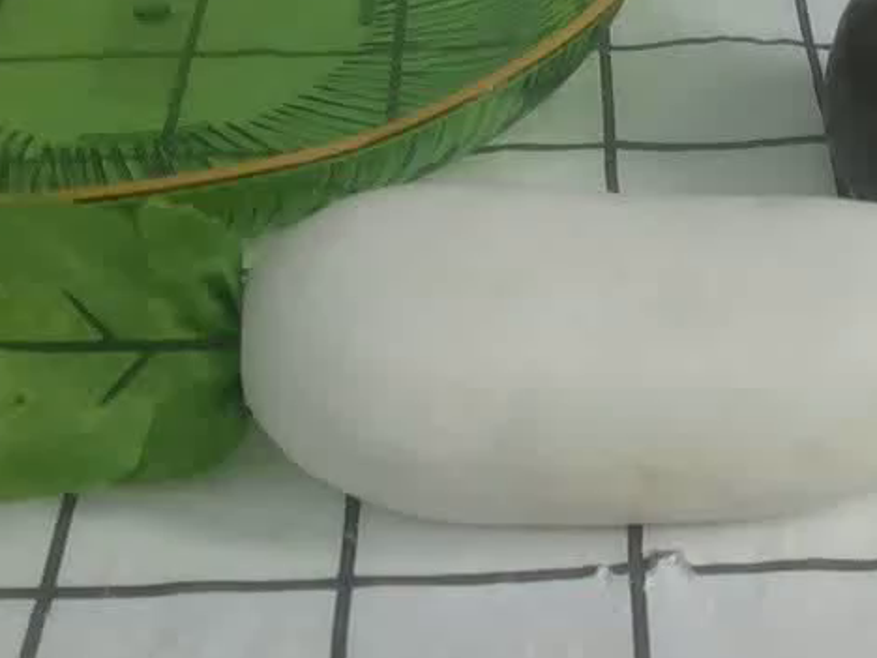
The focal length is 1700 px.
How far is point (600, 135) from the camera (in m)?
0.37
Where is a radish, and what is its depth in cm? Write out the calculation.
Location: (514, 355)
Endpoints: (427, 518), (440, 182)
Size in pixels = sqrt((440 - 427)**2 + (518 - 182)**2) = 336 px
Real size ~ 5.6 cm
Depth = focal length * real size / size in pixels = 1700 * 5.6 / 336 = 28.3 cm
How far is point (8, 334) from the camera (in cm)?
28.7
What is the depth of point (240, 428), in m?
0.30
